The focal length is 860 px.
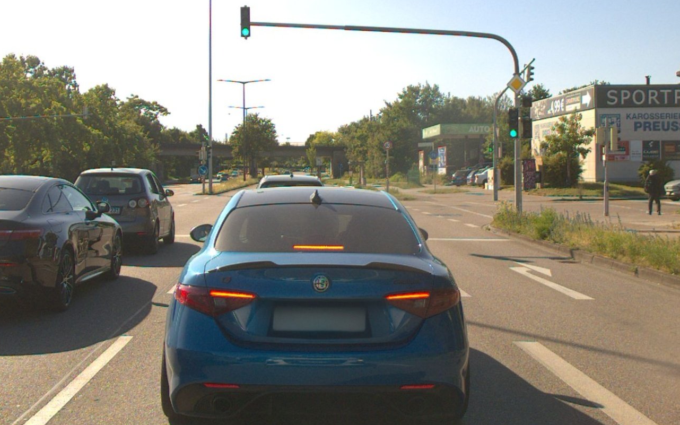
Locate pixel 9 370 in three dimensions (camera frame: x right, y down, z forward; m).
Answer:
(-2.56, 1.17, 6.63)

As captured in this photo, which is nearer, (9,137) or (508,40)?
(508,40)

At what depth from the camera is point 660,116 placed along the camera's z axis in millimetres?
56084

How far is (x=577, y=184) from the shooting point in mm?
54893

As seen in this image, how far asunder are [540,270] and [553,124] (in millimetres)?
52316

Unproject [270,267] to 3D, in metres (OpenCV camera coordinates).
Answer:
(-0.38, 0.28, 4.62)

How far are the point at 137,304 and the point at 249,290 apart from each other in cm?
579

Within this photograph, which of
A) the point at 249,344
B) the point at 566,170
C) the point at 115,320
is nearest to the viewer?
the point at 249,344

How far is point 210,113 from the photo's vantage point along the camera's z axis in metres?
60.8

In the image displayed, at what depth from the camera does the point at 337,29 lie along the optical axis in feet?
80.7

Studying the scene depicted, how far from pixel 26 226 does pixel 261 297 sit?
16.1 feet

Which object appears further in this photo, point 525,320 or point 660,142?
point 660,142

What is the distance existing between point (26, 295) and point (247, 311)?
4810mm

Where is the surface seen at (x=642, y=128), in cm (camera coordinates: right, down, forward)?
(1962, -521, 5603)

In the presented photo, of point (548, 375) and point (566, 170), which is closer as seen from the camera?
point (548, 375)

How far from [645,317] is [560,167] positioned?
1827 inches

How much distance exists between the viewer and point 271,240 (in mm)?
4721

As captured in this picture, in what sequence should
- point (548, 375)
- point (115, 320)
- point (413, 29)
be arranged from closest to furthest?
point (548, 375)
point (115, 320)
point (413, 29)

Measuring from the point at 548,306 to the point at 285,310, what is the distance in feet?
21.8

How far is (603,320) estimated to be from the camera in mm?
9457

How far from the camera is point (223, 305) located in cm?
454

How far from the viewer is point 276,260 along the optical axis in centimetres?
474

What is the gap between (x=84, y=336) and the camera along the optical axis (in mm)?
8078
